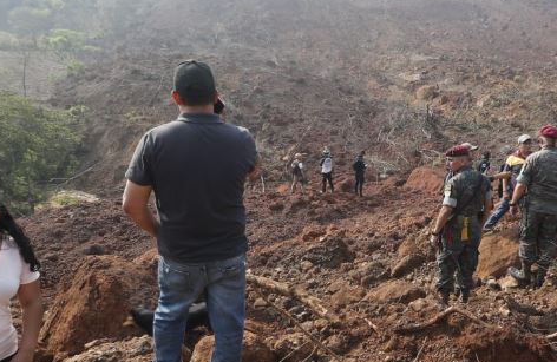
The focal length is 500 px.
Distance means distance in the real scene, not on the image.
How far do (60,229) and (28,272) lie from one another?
32.1 feet

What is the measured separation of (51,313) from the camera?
16.4 ft

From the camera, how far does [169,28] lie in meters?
38.8

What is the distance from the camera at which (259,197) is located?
13451mm

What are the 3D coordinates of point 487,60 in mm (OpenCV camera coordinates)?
(10564, -6020, 24611)

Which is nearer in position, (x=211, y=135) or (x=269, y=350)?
(x=211, y=135)

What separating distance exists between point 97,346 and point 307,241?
17.2 feet

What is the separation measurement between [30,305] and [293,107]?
18265 millimetres

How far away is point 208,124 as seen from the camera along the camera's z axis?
2.31 metres

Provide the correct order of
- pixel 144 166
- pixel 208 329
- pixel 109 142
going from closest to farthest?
pixel 144 166, pixel 208 329, pixel 109 142

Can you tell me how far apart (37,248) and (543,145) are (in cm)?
950

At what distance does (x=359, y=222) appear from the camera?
10422mm

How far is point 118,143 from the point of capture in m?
19.0

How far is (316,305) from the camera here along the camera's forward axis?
176 inches

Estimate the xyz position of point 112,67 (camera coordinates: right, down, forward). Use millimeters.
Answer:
(-8309, -5668, 27942)

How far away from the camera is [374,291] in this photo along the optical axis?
4852mm

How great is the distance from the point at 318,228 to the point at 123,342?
21.3 feet

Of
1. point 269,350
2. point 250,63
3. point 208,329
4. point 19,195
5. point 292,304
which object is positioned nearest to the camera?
point 269,350

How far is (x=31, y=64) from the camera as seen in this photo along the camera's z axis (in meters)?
38.0

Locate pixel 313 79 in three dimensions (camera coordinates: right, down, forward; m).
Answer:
(1.69, -4.50, 23.12)

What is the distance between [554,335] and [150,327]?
3.03 metres

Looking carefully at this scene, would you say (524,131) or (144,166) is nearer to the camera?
(144,166)

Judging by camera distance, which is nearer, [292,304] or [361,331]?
[361,331]
